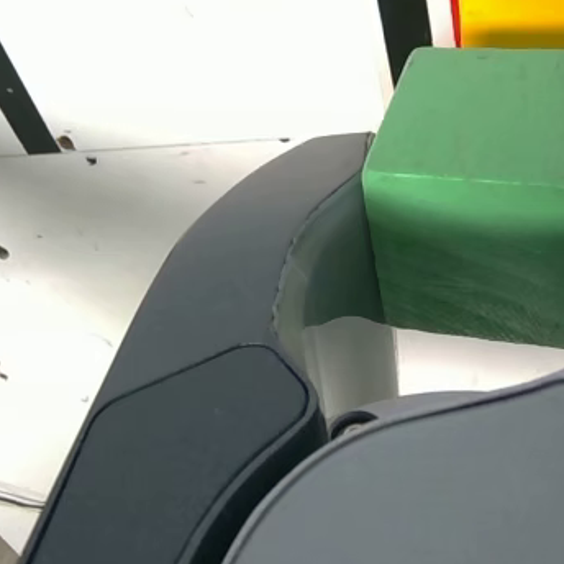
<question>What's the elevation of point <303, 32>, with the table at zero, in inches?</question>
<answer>0.0 inches</answer>
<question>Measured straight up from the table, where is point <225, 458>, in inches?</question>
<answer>7.8 inches</answer>
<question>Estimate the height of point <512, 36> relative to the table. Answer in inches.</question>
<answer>3.4 inches</answer>
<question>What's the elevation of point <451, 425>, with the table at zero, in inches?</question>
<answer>7.6 inches</answer>
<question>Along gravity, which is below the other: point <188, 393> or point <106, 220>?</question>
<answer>point <106, 220></answer>
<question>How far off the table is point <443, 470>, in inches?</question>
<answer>7.8 inches</answer>
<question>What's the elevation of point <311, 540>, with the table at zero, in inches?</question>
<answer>8.1 inches</answer>
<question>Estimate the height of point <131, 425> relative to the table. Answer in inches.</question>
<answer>7.7 inches</answer>
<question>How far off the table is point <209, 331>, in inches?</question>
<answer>7.1 inches</answer>
